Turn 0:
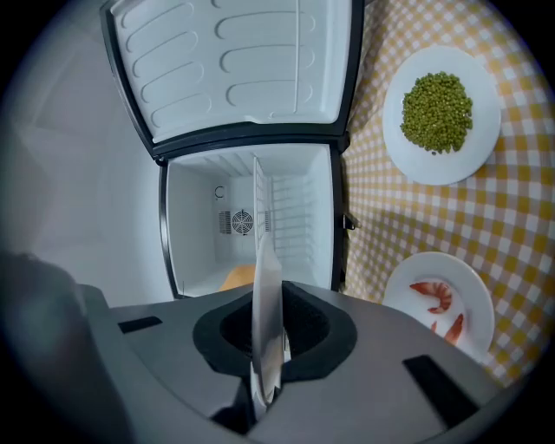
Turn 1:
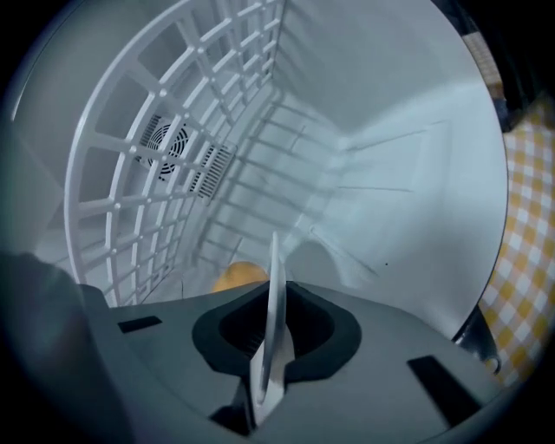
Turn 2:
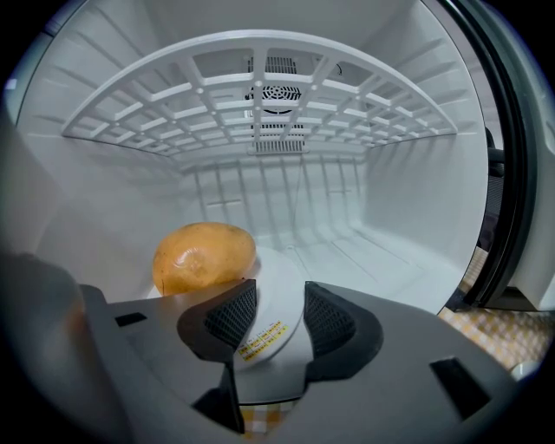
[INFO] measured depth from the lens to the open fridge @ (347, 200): 244 mm
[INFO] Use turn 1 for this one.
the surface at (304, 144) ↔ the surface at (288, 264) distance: 191 mm
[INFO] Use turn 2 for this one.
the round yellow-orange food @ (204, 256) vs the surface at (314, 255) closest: the round yellow-orange food @ (204, 256)
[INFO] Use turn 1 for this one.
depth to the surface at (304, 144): 192 mm
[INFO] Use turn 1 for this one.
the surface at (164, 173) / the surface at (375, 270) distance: 290 mm
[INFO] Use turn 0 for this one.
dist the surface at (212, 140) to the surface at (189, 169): 172 mm
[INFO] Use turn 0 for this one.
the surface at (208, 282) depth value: 363 mm
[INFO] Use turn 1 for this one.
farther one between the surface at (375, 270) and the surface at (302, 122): the surface at (302, 122)
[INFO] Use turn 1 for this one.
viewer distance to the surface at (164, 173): 166 mm
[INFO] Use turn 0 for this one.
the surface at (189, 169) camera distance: 340 mm
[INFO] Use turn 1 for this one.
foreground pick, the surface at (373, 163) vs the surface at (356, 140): the surface at (373, 163)
